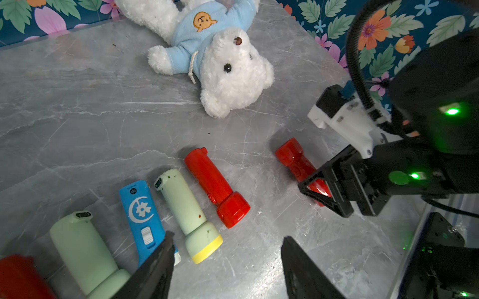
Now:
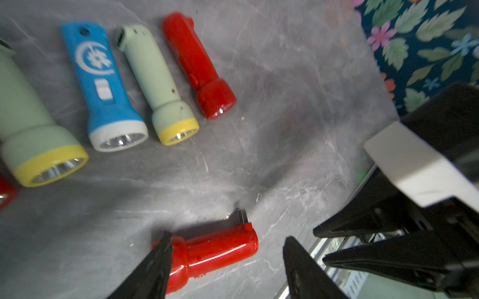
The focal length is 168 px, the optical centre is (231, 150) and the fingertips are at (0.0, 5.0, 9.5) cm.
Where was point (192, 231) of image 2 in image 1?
out of view
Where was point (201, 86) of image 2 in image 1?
[219, 204]
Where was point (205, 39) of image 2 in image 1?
[218, 153]
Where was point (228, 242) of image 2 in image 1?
out of view
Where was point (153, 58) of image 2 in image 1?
[181, 194]
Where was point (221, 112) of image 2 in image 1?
[239, 219]
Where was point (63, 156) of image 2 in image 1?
out of view
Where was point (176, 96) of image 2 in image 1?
[202, 219]
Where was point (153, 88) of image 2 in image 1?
[184, 219]
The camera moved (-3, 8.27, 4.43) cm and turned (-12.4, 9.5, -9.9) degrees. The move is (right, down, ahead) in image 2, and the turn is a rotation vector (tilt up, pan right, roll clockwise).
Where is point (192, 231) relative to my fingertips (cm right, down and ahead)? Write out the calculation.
Match in image 1: out of view, so can't triangulate
Estimated depth ≈ 20.5 cm
Right of the camera ≈ -4.7 cm
Down from the camera ≈ 9.2 cm
Offset = (right, down, depth) − fingertips = (-4.7, 9.2, 20.5) − (0.0, 5.0, 9.5) = (-4.7, 4.2, 11.0) cm
Between the fingers? no
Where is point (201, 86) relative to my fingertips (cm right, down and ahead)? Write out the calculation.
Match in image 1: (219, 204)
Lens distortion: small, but non-square pixels can throw off triangulation
Estimated depth ≈ 19.7 cm
Right of the camera ≈ -3.5 cm
Down from the camera ≈ -7.0 cm
Offset = (right, down, depth) − fingertips = (-3.5, -7.0, 19.7) − (0.0, 5.0, 9.5) = (-3.5, -12.0, 10.2) cm
Between the fingers? no
